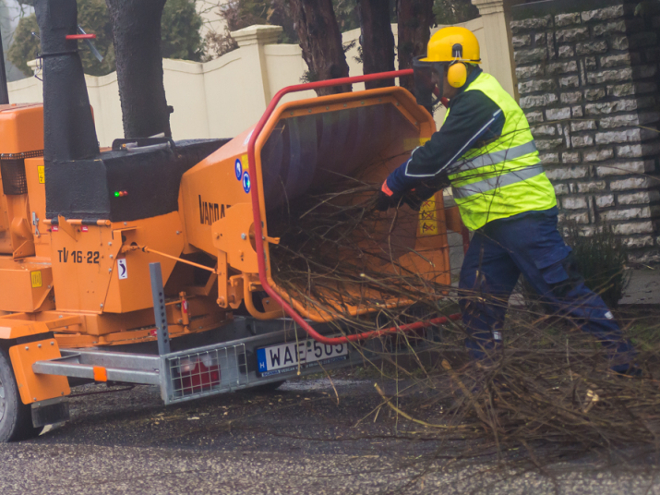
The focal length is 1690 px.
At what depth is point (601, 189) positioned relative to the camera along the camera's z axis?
581 inches

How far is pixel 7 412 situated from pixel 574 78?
719 centimetres

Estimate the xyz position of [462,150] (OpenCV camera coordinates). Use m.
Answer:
(0.62, -0.46, 7.95)

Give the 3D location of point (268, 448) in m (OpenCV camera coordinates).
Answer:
(-0.30, 0.98, 8.27)

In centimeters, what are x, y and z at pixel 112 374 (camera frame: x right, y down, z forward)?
(-110, 64, 854)

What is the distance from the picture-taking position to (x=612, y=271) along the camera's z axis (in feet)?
36.2

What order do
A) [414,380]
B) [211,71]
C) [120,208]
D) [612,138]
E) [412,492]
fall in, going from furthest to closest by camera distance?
1. [211,71]
2. [612,138]
3. [120,208]
4. [414,380]
5. [412,492]

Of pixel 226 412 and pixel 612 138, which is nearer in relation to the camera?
pixel 226 412

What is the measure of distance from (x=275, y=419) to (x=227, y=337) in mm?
657

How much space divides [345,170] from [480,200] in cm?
145

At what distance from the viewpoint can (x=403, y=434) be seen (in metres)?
7.82

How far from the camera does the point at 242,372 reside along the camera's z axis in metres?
8.52

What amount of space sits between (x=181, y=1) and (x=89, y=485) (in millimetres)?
29124

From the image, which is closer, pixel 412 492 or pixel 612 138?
pixel 412 492

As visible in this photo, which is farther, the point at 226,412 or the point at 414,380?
the point at 226,412

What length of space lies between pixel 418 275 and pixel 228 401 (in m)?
2.70

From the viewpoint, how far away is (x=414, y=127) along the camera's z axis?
9.32 meters

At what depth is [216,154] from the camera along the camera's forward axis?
895cm

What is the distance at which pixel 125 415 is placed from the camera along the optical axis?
10461 millimetres

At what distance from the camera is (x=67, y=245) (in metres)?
9.56

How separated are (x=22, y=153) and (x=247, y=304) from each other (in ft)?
8.77

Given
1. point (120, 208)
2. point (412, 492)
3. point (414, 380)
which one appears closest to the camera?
point (412, 492)

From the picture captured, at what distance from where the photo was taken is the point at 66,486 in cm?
758
